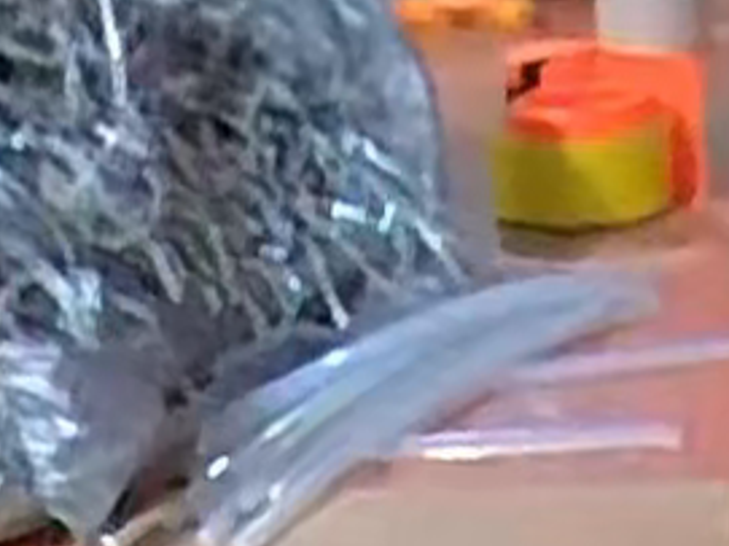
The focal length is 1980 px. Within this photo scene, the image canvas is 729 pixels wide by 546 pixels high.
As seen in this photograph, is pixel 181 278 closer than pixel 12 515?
No

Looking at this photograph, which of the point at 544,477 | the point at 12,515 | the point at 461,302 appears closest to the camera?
the point at 12,515

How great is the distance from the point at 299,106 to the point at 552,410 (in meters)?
0.187

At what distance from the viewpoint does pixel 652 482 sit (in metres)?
0.678

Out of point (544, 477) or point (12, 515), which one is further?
point (544, 477)

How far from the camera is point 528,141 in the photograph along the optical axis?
101.1 centimetres

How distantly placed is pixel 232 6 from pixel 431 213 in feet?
0.409

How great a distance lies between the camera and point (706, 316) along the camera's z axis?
85.4 centimetres

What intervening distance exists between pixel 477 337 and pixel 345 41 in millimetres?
155

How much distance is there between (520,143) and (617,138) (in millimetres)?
53

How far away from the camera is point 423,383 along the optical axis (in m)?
0.753

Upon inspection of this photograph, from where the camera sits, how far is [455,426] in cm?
73.3

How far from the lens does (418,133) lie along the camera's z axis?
849mm

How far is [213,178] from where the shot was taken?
2.636ft

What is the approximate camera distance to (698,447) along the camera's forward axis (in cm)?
68.7

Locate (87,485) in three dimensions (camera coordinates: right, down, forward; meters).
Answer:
(-0.086, 0.066, 0.615)

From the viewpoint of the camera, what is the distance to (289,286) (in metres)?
0.798

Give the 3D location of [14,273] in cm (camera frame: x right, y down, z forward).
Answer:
(-11.9, 0.0, 67.3)

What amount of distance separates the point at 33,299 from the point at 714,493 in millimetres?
236

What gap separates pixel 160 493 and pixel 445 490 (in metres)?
0.102

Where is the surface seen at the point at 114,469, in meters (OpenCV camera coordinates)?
(-0.077, 0.061, 0.614)

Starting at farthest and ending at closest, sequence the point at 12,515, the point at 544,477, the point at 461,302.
the point at 461,302, the point at 544,477, the point at 12,515
